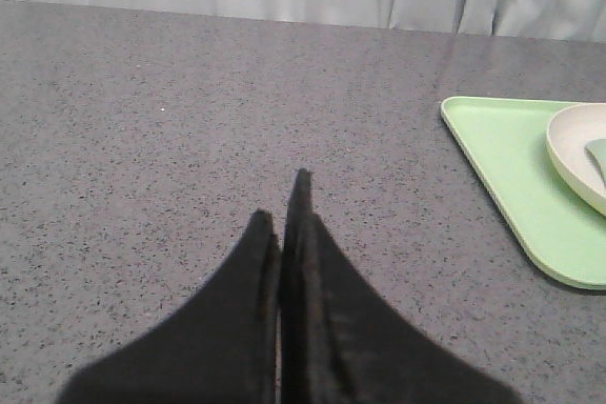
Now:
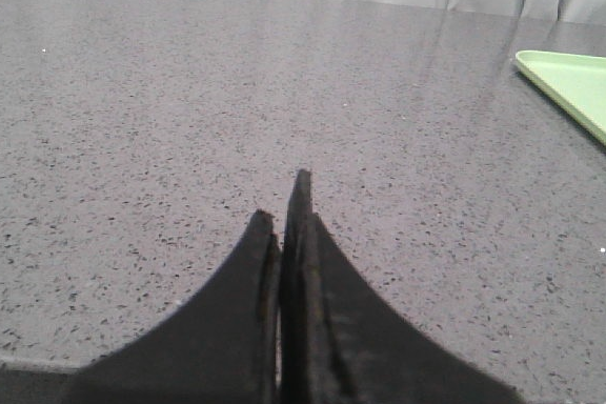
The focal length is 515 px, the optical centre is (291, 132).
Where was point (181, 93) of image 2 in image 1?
[127, 184]
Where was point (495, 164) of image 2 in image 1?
[406, 252]
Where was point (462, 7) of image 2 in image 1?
[402, 26]
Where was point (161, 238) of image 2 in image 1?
hidden
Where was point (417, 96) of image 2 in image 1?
[347, 164]
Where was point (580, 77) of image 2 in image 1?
[498, 122]
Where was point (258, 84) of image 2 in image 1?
[201, 164]
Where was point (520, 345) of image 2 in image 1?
out of view
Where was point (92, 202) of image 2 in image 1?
[48, 346]
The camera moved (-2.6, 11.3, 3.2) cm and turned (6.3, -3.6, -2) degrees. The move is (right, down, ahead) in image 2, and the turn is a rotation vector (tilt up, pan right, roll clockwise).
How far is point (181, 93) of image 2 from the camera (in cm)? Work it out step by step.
In image 1: (127, 184)
Lens distortion: small
With the camera's turn undone = (127, 184) rotated by (-6.3, 3.6, 2) degrees = (157, 235)
Shift in y = 235 - 93 = 142 px
Pixels from centre = 235 - 132 = 103 px
Depth = (focal length · move down - pixels from centre · move ahead) / shift = (515 · 11.3 - 103 · 3.2) / 142 = (5819.5 - 329.6) / 142 = 5489.9 / 142 = 38.7 cm
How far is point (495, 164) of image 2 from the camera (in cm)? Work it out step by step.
In image 1: (406, 252)
Lens distortion: small
With the camera's turn undone = (406, 252) rotated by (-6.3, 3.6, 2) degrees = (439, 321)
Shift in y = 321 - 164 = 157 px
Pixels from centre = 321 - 132 = 189 px
Depth = (focal length · move down - pixels from centre · move ahead) / shift = (515 · 11.3 - 189 · 3.2) / 157 = (5819.5 - 604.8) / 157 = 5214.7 / 157 = 33.2 cm
